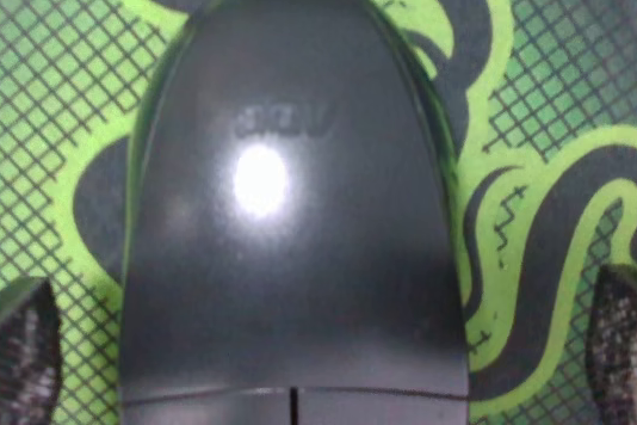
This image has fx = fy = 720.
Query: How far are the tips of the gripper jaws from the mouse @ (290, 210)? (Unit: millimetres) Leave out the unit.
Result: 28
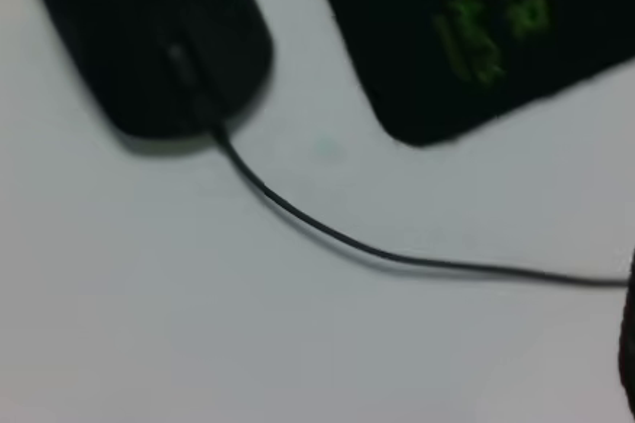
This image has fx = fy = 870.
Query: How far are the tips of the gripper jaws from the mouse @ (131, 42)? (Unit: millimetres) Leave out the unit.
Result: 152
